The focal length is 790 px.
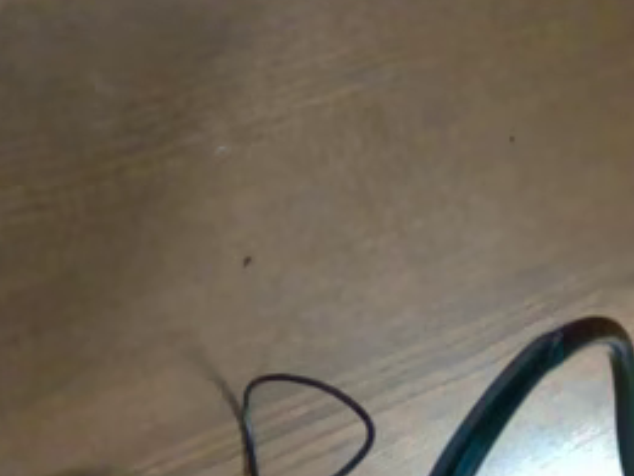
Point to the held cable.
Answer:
(469, 435)

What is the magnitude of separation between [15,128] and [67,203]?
4.3 cm

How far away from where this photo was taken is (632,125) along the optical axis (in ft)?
1.719

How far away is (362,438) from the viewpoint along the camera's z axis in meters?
0.430

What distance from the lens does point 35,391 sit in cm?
38.9

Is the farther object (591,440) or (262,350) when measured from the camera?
(591,440)

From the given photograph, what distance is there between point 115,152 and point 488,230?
21.6 centimetres

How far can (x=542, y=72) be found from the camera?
509 millimetres

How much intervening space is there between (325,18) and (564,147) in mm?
171

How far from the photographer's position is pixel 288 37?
0.461m

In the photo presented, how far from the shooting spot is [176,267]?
0.419m

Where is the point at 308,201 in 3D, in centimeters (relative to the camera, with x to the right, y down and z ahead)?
(-0.3, -1.9, 44.7)

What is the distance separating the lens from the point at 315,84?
0.461m

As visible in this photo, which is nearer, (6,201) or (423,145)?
(6,201)

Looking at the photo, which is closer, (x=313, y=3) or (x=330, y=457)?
(x=330, y=457)

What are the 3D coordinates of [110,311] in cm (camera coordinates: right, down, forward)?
(-10.1, 3.7, 40.6)

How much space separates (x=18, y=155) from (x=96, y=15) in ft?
0.274

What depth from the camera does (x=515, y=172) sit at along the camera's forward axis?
0.490m
